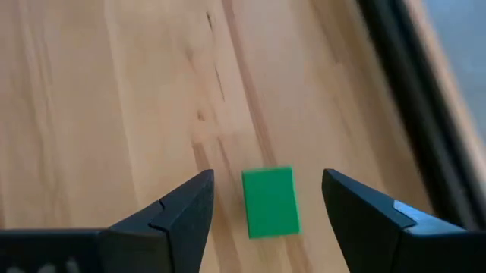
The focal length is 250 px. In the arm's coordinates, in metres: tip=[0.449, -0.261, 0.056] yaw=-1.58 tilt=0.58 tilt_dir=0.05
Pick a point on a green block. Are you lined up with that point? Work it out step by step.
Green block: at (269, 188)
Where the gripper would land: (267, 182)
Error right in the image ≈ 0.001 m
Error up in the image ≈ -0.004 m
Image right, in the arm's axes = (cos(yaw), sin(yaw)) = (cos(-1.58), sin(-1.58)) = (-0.009, -1.000)
Image up, in the arm's axes = (-sin(yaw), cos(yaw)) = (1.000, -0.009)
Move = error right × image right + error up × image up = 0.001 × (-0.009, -1.000) + (-0.004) × (1.000, -0.009) = (-0.004, -0.001) m
New position = tip + move = (0.449, -0.261) + (-0.004, -0.001) = (0.445, -0.262) m
Length of the move = √((-0.004)² + (-0.001)²) = 0.004 m
Lined up (within 0.02 m)? 0.004 < 0.02, so yes
